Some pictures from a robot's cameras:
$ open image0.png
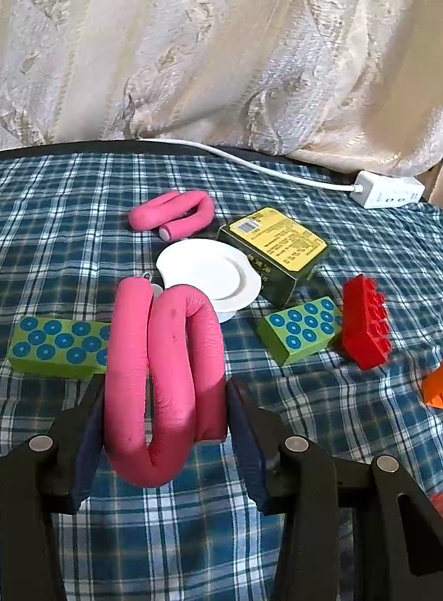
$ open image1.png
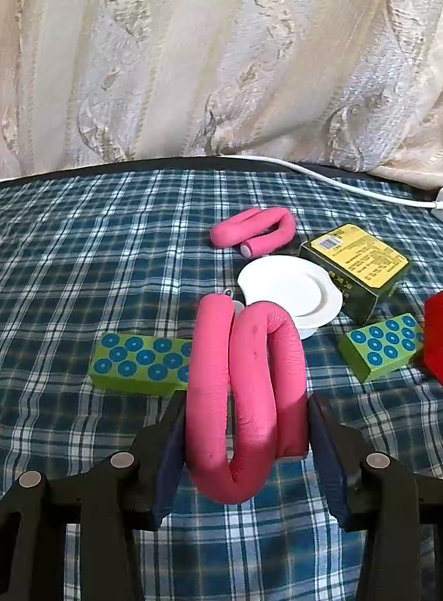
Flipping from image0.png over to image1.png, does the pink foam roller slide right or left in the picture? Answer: right
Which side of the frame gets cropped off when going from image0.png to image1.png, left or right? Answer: right
